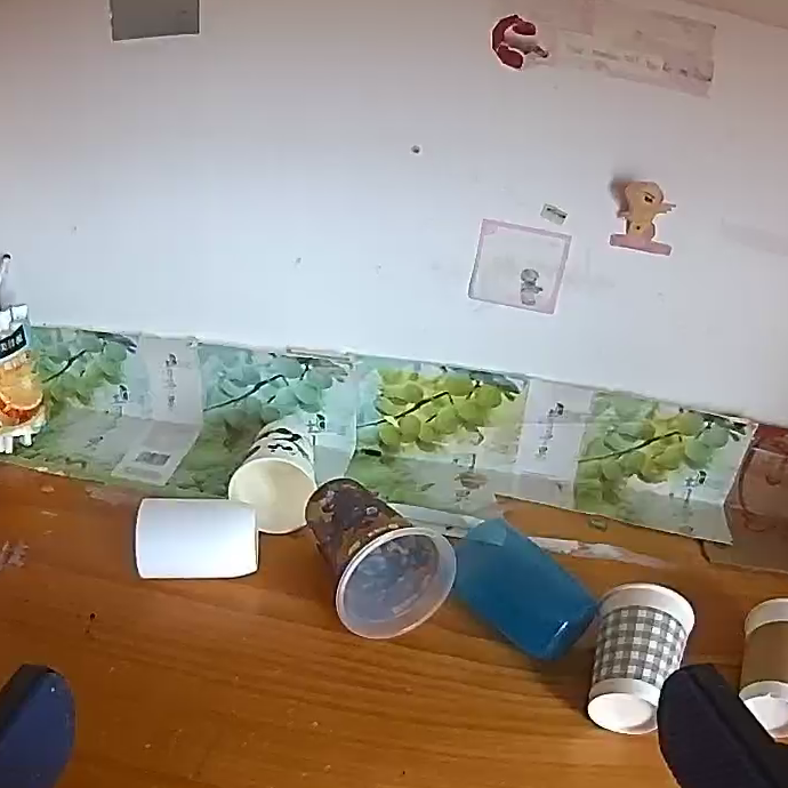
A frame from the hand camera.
**If objects are stored in an array ordered by image column, with index 0 at the left, which gets the last index: the checkered cup seen at [645, 620] or the brown paper cup seen at [786, 630]?**
the brown paper cup

**To tow the white cup seen at [183, 537] further from the centre of the photo, which side of it should the rope be tied to, left or right?**
left

**Which direction, left or right, should a viewer glance to move from the white cup seen at [183, 537] over to the brown paper cup seen at [786, 630] in this picture?**
right

